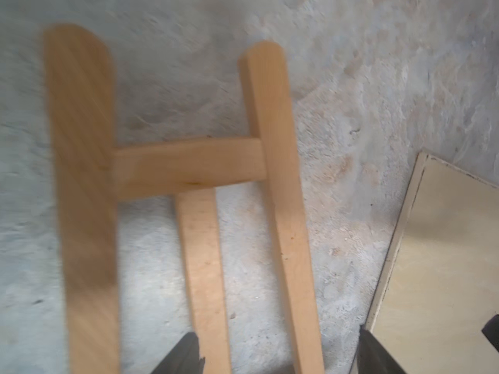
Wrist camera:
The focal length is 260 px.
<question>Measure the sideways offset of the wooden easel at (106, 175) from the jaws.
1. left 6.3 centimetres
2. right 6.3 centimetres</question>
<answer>1.</answer>
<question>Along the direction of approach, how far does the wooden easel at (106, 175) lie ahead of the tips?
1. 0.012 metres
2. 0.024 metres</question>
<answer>2.</answer>
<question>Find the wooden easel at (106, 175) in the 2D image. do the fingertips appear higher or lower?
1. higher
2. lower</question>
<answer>2.</answer>
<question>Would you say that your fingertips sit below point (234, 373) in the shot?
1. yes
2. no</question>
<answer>2.</answer>
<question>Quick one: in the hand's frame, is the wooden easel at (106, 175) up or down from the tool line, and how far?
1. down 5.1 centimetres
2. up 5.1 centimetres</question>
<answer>2.</answer>
